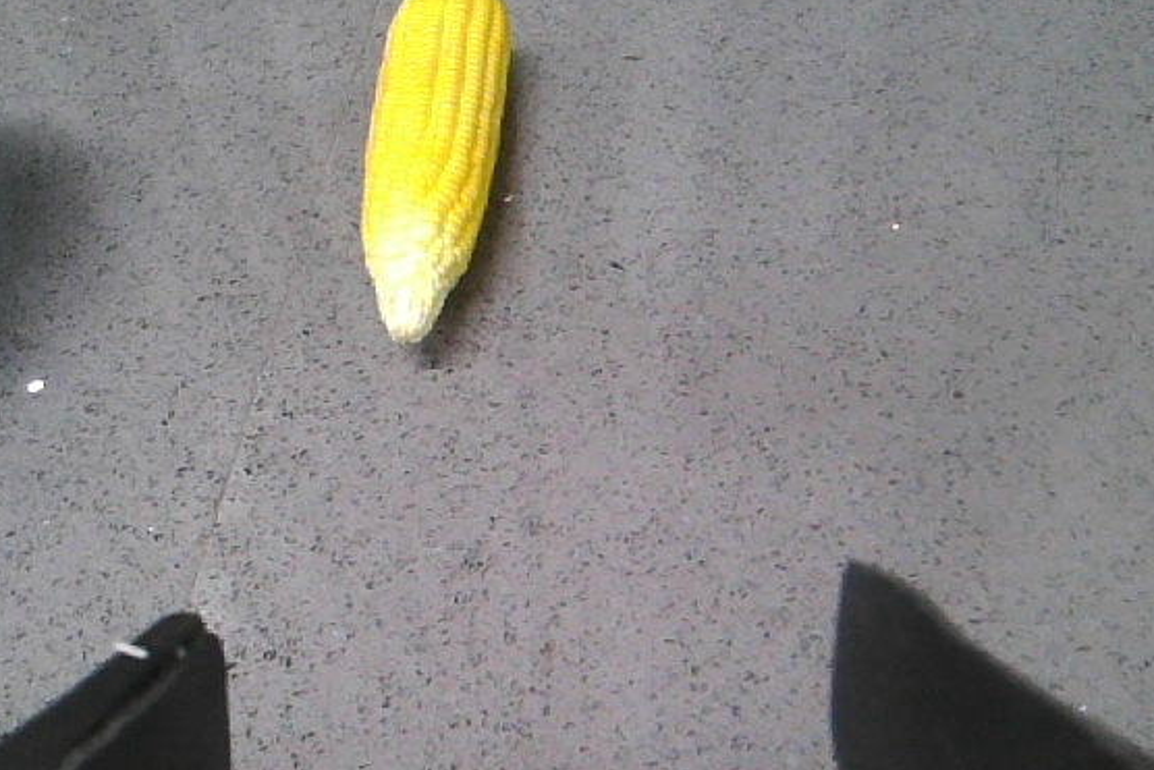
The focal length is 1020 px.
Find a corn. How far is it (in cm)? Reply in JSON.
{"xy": [432, 142], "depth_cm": 36.6}
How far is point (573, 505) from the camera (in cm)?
32.0
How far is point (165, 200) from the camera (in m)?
0.418
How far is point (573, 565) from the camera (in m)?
0.307
